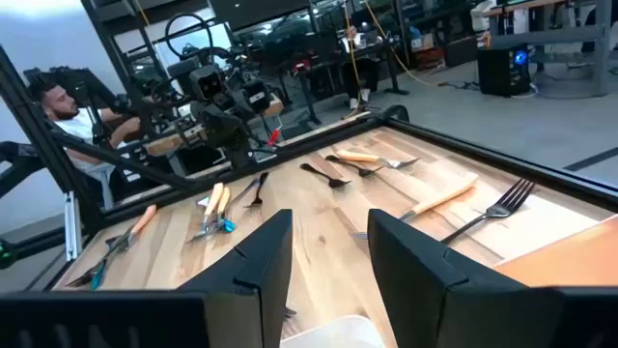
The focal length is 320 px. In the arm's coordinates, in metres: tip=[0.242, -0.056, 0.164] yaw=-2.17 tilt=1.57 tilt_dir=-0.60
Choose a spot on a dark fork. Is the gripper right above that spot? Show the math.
Dark fork: at (503, 209)
Where the gripper would land: below the image
Offset right in the image: about 0.166 m
Offset up in the image: about 0.208 m
Image right, in the arm's axes = (cos(yaw), sin(yaw)) = (cos(-2.17), sin(-2.17)) = (-0.564, -0.826)
Image up, in the arm's axes = (-sin(yaw), cos(yaw)) = (0.826, -0.564)
Move = offset right * image right + offset up * image up = 0.166 * (-0.564, -0.826) + 0.208 * (0.826, -0.564) = (0.078, -0.254) m
Goal = tip + move = (0.242, -0.056) + (0.078, -0.254) = (0.320, -0.310) m
Length of the move = sqrt(0.078^2 + (-0.254)^2) = 0.266 m
Lined up (within 0.02 m)? 0.266 >= 0.02, so no
